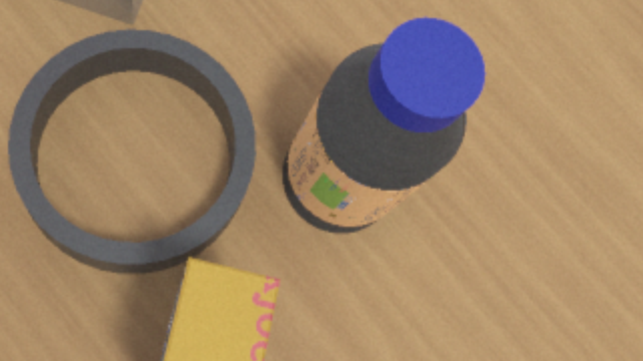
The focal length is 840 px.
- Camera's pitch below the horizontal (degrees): 71°
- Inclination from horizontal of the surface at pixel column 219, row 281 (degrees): 0°
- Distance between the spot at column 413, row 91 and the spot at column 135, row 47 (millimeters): 132 millimeters
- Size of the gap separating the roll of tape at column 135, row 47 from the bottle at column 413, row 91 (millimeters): 14 millimeters
